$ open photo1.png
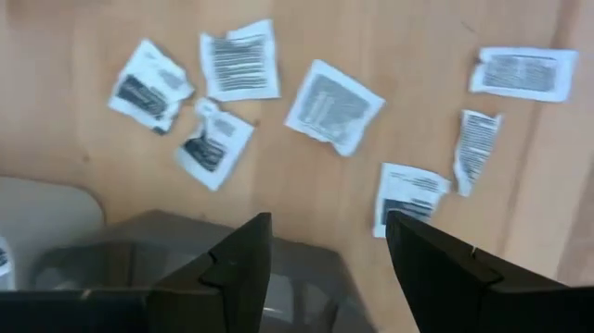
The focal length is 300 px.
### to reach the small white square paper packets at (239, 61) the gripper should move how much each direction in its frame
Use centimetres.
Left by 5.2 cm, then up by 5.5 cm, then forward by 12.2 cm

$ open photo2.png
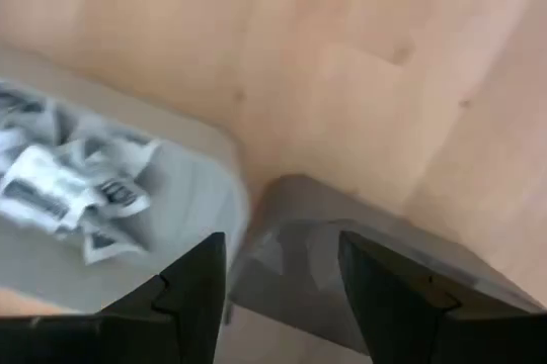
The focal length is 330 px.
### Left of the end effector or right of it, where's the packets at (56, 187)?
Left

